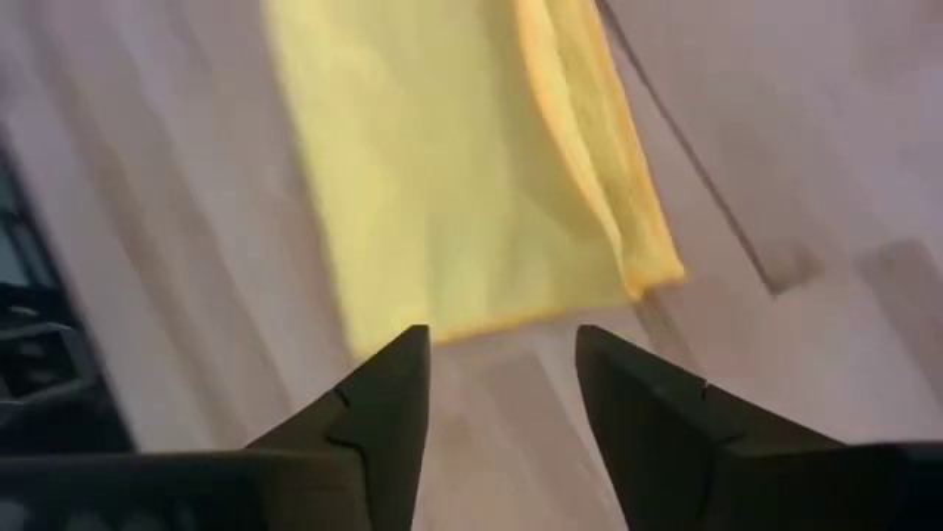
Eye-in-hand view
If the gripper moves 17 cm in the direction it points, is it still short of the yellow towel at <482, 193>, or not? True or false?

false

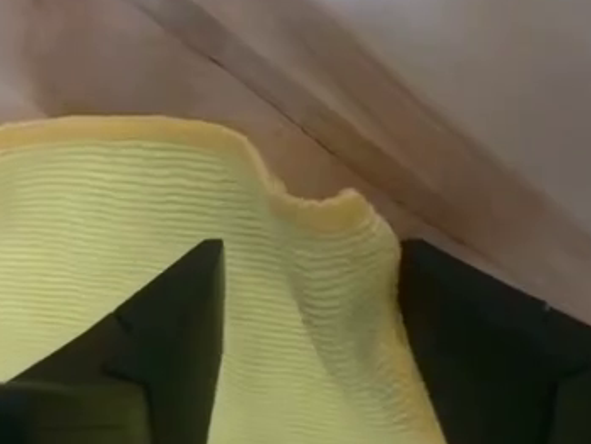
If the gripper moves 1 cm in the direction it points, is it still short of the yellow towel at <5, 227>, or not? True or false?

true

